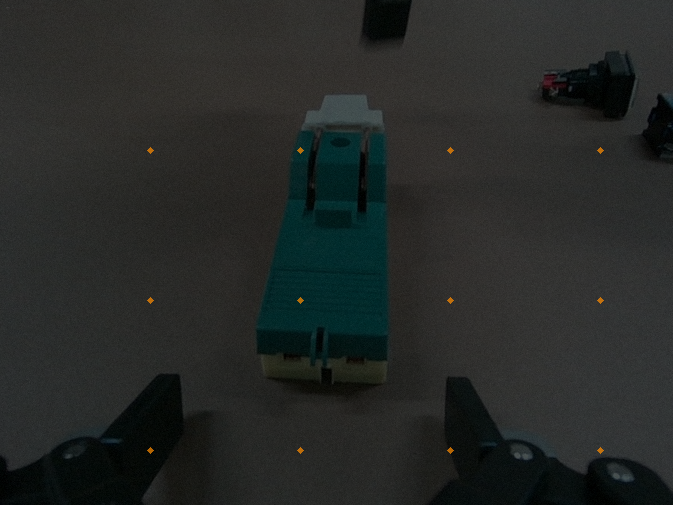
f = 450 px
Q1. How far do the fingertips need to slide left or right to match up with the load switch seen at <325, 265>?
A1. right by 0.4 cm

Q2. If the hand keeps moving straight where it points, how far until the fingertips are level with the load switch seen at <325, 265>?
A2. 0.5 cm

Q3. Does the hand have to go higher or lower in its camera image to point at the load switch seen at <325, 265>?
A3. up

